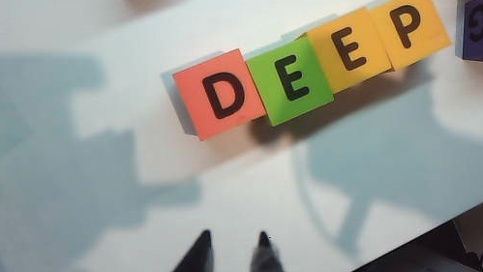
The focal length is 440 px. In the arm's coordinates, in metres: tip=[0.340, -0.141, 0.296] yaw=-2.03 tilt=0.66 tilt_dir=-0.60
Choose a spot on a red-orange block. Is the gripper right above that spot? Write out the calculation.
Red-orange block: pixel (218, 91)
Spot straight below the gripper: (228, 168)
Error right in the picture ≈ -0.010 m
Error up in the picture ≈ 0.056 m
Picture right, in the arm's axes = (cos(yaw), sin(yaw)) = (cos(-2.03), sin(-2.03)) = (-0.443, -0.896)
Picture up, in the arm's axes = (-sin(yaw), cos(yaw)) = (0.896, -0.443)
Move = error right × picture right + error up × picture up = -0.010 × (-0.443, -0.896) + 0.056 × (0.896, -0.443) = (0.055, -0.016) m
Target = tip + move = (0.340, -0.141) + (0.055, -0.016) = (0.395, -0.157) m
Length of the move = √(0.055² + (-0.016)²) = 0.057 m
Lined up (within 0.02 m)? 0.057 ≥ 0.02, so no
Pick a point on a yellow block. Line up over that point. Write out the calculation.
Yellow block: pixel (407, 22)
Spot straight below the gripper: (228, 168)
Error right in the picture ≈ 0.129 m
Error up in the picture ≈ 0.113 m
Picture right, in the arm's axes = (cos(yaw), sin(yaw)) = (cos(-2.03), sin(-2.03)) = (-0.443, -0.896)
Picture up, in the arm's axes = (-sin(yaw), cos(yaw)) = (0.896, -0.443)
Move = error right × picture right + error up × picture up = 0.129 × (-0.443, -0.896) + 0.113 × (0.896, -0.443) = (0.044, -0.166) m
Target = tip + move = (0.340, -0.141) + (0.044, -0.166) = (0.384, -0.307) m
Length of the move = √(0.044² + (-0.166)²) = 0.172 m
Lined up to begin with (within 0.02 m)? 0.172 ≥ 0.02, so no
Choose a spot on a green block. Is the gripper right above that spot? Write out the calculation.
Green block: pixel (286, 74)
Spot straight below the gripper: (228, 168)
Error right in the picture ≈ 0.038 m
Error up in the picture ≈ 0.070 m
Picture right, in the arm's axes = (cos(yaw), sin(yaw)) = (cos(-2.03), sin(-2.03)) = (-0.443, -0.896)
Picture up, in the arm's axes = (-sin(yaw), cos(yaw)) = (0.896, -0.443)
Move = error right × picture right + error up × picture up = 0.038 × (-0.443, -0.896) + 0.070 × (0.896, -0.443) = (0.046, -0.065) m
Target = tip + move = (0.340, -0.141) + (0.046, -0.065) = (0.386, -0.206) m
Length of the move = √(0.046² + (-0.065)²) = 0.080 m
Lined up (within 0.02 m)? 0.080 ≥ 0.02, so no
